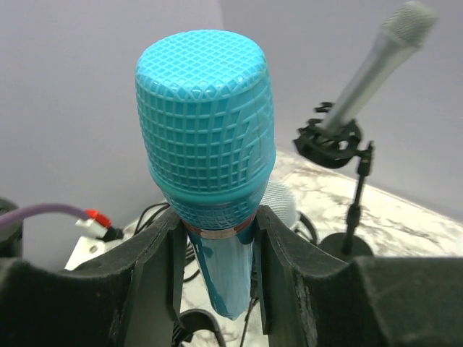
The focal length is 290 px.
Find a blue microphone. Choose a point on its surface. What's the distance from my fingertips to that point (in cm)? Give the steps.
Where the fingertips would meet: at (221, 212), depth ≈ 14.9 cm
Blue microphone: at (205, 100), depth ≈ 6.6 cm
Ahead = object depth - fingertip depth = 6.6 - 14.9 = -8.3 cm
Right of the fingertips ≈ -0.1 cm
Down from the fingertips ≈ -3.7 cm
Total distance = sqrt(ahead^2 + right^2 + down^2) = sqrt((-8.3)^2 + (-0.1)^2 + (-3.7)^2) = 9.1 cm
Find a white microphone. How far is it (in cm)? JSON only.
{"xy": [401, 36], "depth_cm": 29.7}
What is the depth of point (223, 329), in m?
0.501
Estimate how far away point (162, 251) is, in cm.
9.2
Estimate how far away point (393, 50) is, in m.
0.308
